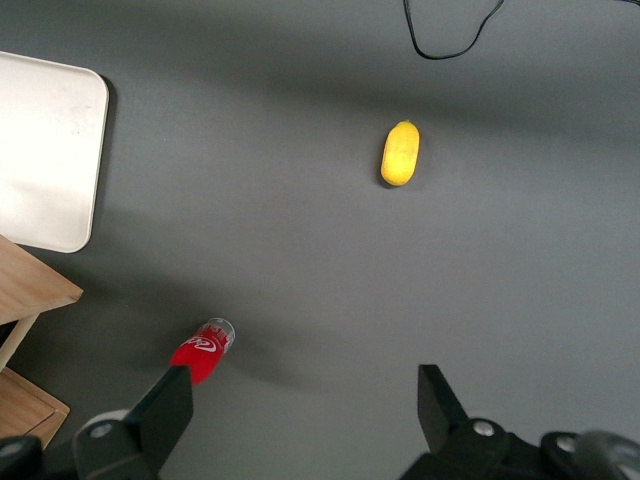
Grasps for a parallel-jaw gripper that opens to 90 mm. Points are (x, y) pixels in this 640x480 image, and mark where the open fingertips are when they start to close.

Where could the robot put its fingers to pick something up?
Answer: [[375, 150], [420, 158]]

